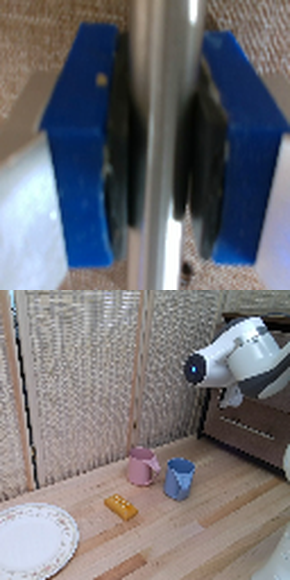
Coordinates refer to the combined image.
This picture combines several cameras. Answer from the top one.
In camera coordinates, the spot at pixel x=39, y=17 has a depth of 14 centimetres.
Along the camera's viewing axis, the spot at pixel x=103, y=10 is 14 centimetres out.
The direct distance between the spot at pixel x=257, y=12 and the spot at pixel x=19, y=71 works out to 13 centimetres.
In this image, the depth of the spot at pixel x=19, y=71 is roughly 15 centimetres.
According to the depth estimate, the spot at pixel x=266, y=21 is 14 centimetres from the camera.
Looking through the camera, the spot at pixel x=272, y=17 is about 14 centimetres away.
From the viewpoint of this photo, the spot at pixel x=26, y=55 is 15 centimetres away.
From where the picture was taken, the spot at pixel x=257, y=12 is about 14 centimetres away.
